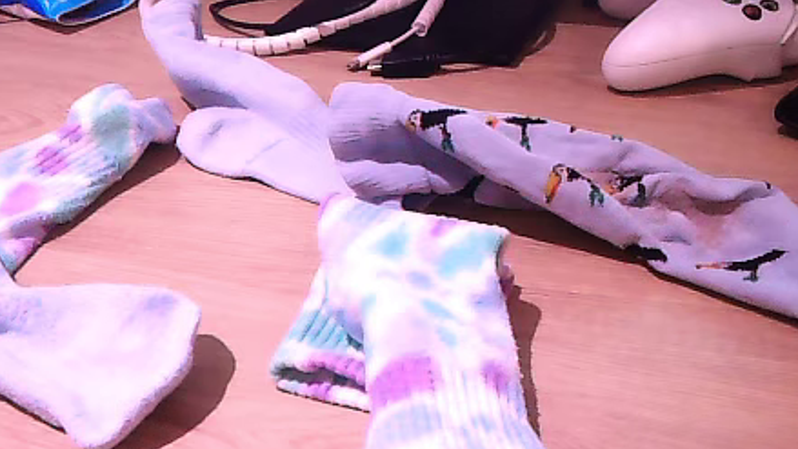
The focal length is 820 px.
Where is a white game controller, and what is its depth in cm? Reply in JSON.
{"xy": [717, 20], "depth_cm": 45.9}
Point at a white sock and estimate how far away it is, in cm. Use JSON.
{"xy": [86, 357], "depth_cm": 29.1}
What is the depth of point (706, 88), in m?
0.48
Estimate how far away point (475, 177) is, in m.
0.37
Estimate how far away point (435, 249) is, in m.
0.29
